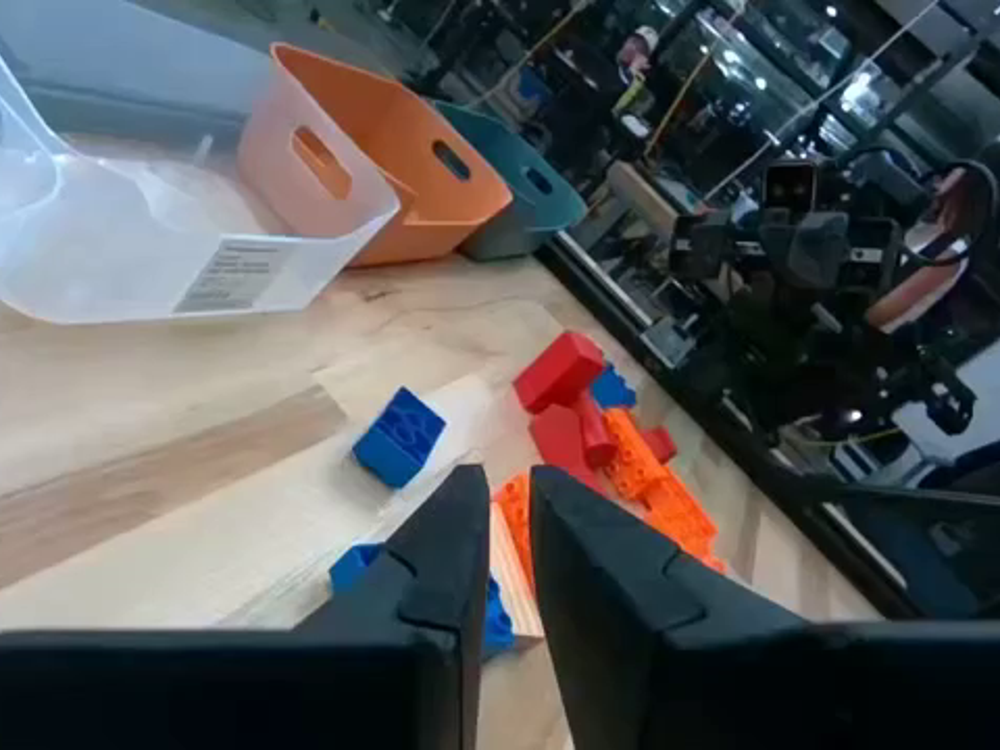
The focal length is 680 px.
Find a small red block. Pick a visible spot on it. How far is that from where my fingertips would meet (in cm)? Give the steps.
Where the fingertips would meet: at (503, 499), depth ~ 11.0 cm
Small red block: at (567, 365), depth ~ 47.8 cm
Ahead = object depth - fingertip depth = 47.8 - 11.0 = 36.8 cm
Right of the fingertips ~ 8.0 cm
Down from the fingertips ~ -3.0 cm
Total distance = sqrt(ahead**2 + right**2 + down**2) = sqrt(36.8**2 + 8.0**2 + (-3.0)**2) = 37.8 cm
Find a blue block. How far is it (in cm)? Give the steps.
Pixel: (396, 444)
Opposite edges: (376, 420), (425, 459)
Apparent span = sqrt((425 - 376)**2 + (459 - 420)**2) = 63 px
Physical span ~ 3.1 cm
Depth = focal length * physical span / apparent span = 680 * 3.1 / 63 = 33.5 cm
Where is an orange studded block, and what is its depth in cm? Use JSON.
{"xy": [511, 496], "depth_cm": 35.9}
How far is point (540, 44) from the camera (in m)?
3.492
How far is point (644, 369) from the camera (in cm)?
75.8
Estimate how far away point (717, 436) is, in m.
0.746
